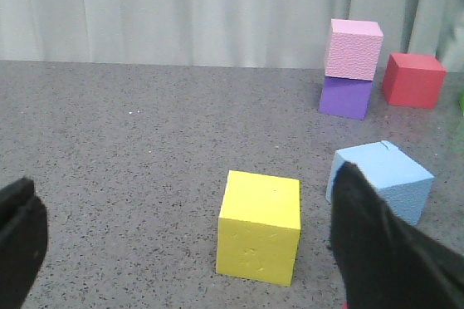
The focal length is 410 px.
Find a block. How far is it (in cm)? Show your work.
Position in the image: (260, 223)
Edge pixels: (249, 278), (268, 176)
Apparent size = √((268 − 249)² + (278 − 176)²) = 104 px
True size ≈ 8.3 cm
Distance from the camera = focal length × true size ÷ apparent size = 410 × 8.3 ÷ 104 = 32.7 cm
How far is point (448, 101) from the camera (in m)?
0.613
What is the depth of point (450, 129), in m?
0.541
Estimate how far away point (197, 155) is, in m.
0.481
